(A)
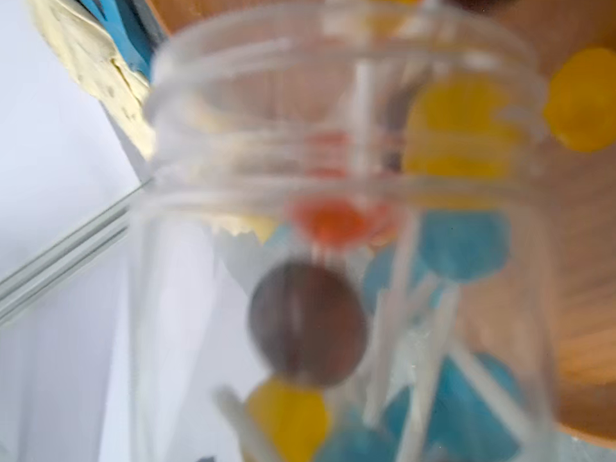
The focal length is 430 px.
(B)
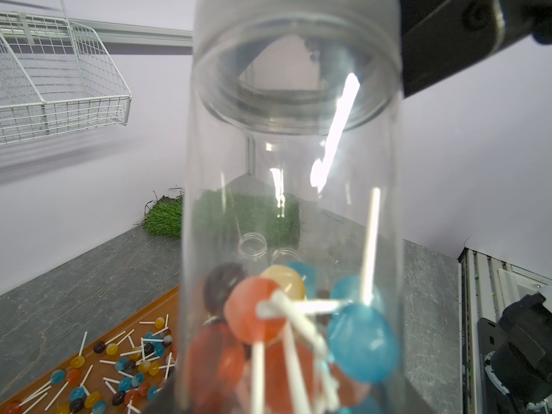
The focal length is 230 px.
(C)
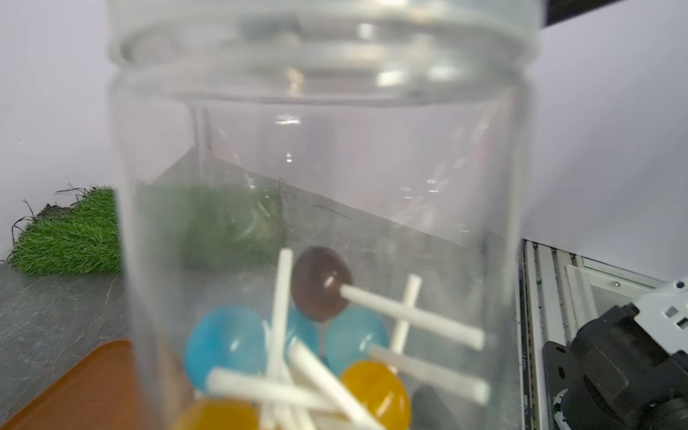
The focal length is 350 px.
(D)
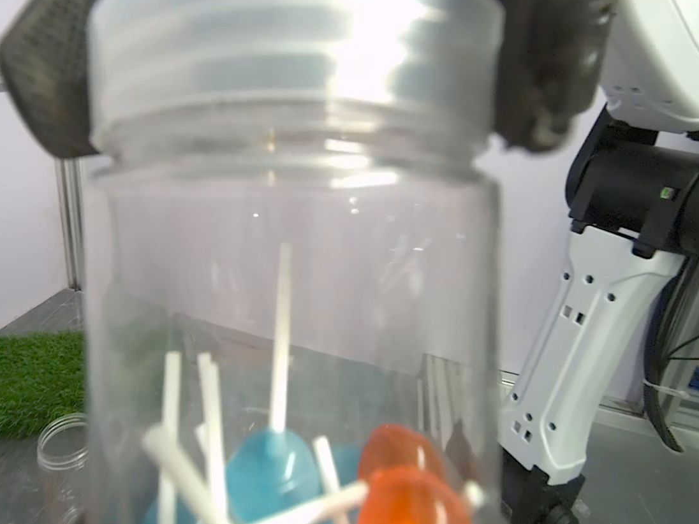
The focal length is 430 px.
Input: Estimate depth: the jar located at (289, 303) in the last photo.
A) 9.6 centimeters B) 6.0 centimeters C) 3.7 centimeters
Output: B)
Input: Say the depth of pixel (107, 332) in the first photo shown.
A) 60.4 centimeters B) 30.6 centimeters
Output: A)
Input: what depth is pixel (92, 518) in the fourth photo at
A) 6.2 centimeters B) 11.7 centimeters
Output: A)
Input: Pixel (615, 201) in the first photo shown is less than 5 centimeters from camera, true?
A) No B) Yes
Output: A)
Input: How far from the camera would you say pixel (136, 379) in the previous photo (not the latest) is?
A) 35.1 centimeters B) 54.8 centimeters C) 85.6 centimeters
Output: A)
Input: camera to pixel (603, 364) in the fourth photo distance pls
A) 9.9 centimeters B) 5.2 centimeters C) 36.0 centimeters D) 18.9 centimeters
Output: C)
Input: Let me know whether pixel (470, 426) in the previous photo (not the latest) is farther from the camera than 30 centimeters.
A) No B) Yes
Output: B)
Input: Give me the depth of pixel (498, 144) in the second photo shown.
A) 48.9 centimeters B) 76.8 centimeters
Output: A)
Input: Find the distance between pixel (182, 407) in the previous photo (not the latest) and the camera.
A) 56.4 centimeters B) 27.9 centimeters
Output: B)
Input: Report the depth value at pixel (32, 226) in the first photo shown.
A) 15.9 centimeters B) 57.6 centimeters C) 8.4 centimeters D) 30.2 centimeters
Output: B)
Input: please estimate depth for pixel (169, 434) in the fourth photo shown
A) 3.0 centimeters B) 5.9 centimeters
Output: B)
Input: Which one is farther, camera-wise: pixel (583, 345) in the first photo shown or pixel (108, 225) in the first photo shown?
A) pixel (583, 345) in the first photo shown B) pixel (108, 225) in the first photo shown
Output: B)
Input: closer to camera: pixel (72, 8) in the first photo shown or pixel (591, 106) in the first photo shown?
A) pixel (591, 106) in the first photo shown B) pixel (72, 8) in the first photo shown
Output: A)
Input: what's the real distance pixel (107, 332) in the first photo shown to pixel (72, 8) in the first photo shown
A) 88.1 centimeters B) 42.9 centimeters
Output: B)
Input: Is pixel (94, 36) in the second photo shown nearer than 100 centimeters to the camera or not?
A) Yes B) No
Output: A)
